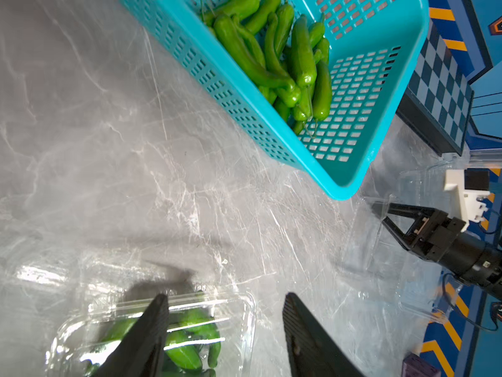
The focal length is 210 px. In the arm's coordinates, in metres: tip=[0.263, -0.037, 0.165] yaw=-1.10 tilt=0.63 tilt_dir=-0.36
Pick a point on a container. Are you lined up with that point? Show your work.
Container: at (78, 350)
Where the gripper would land if lowered straight down: (161, 227)
Offset right in the picture ≈ -0.079 m
Offset up in the picture ≈ -0.102 m
Picture right, in the arm's axes = (cos(yaw), sin(yaw)) = (cos(-1.10), sin(-1.10)) = (0.454, -0.891)
Picture up, in the arm's axes = (-sin(yaw), cos(yaw)) = (0.891, 0.454)
Move = offset right × picture right + offset up × picture up = -0.079 × (0.454, -0.891) + (-0.102) × (0.891, 0.454) = (-0.127, 0.024) m
Target = tip + move = (0.263, -0.037) + (-0.127, 0.024) = (0.136, -0.013) m
Distance to move = √((-0.127)² + 0.024²) = 0.129 m
Lined up (within 0.02 m)? 0.129 ≥ 0.02, so no
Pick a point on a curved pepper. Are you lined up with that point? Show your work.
Curved pepper: at (266, 79)
Where the gripper would land if lowered straight down: (161, 227)
Offset right in the picture ≈ 0.098 m
Offset up in the picture ≈ 0.146 m
Picture right, in the arm's axes = (cos(yaw), sin(yaw)) = (cos(-1.10), sin(-1.10)) = (0.454, -0.891)
Picture up, in the arm's axes = (-sin(yaw), cos(yaw)) = (0.891, 0.454)
Move = offset right × picture right + offset up × picture up = 0.098 × (0.454, -0.891) + 0.146 × (0.891, 0.454) = (0.175, -0.021) m
Target = tip + move = (0.263, -0.037) + (0.175, -0.021) = (0.438, -0.058) m
Distance to move = √(0.175² + (-0.021)²) = 0.176 m
Lined up (within 0.02 m)? 0.176 ≥ 0.02, so no
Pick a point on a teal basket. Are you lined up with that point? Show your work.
Teal basket: at (375, 34)
Where the gripper would land if lowered straight down: (161, 227)
Offset right in the picture ≈ 0.269 m
Offset up in the picture ≈ 0.227 m
Picture right, in the arm's axes = (cos(yaw), sin(yaw)) = (cos(-1.10), sin(-1.10)) = (0.454, -0.891)
Picture up, in the arm's axes = (-sin(yaw), cos(yaw)) = (0.891, 0.454)
Move = offset right × picture right + offset up × picture up = 0.269 × (0.454, -0.891) + 0.227 × (0.891, 0.454) = (0.324, -0.137) m
Target = tip + move = (0.263, -0.037) + (0.324, -0.137) = (0.587, -0.174) m
Distance to move = √(0.324² + (-0.137)²) = 0.352 m
Lined up (within 0.02 m)? 0.352 ≥ 0.02, so no
